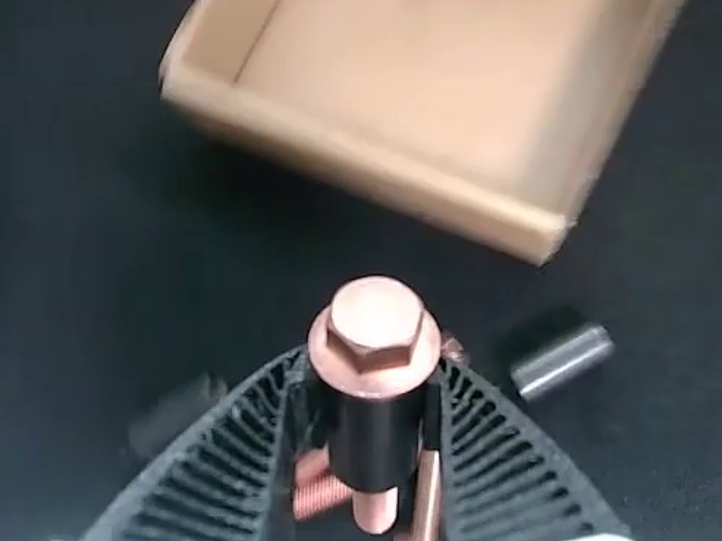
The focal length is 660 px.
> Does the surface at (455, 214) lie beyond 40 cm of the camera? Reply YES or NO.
NO
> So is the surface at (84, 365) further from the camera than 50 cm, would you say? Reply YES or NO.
NO
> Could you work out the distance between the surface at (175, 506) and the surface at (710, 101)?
Roughly 25.6 cm
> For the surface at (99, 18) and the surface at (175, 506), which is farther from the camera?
The surface at (99, 18)
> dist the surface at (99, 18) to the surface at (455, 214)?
Roughly 20.4 cm
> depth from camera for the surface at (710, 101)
Roughly 25.8 cm
